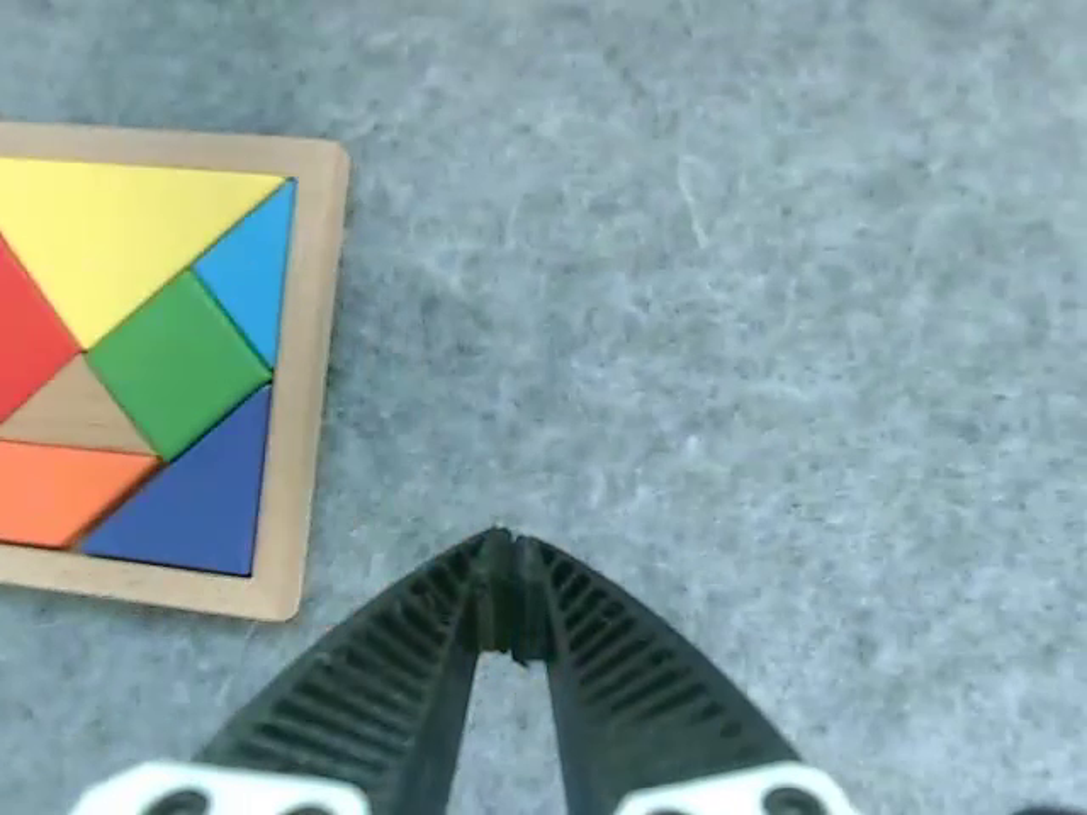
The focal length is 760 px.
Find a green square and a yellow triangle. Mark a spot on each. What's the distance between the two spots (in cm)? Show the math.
Green square: at (175, 364), depth: about 19.4 cm
Yellow triangle: at (99, 233), depth: about 19.9 cm
Difference in the image plane: about 4.1 cm
Depth difference = 19.9 - 19.4 = 0.5 cm
Straight-line distance = sqrt(difference in the image plane^2 + depth difference^2) = sqrt(4.1^2 + 0.5^2) = 4.1 cm
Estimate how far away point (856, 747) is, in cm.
18.1
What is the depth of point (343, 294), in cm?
20.1
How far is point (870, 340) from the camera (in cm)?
18.5
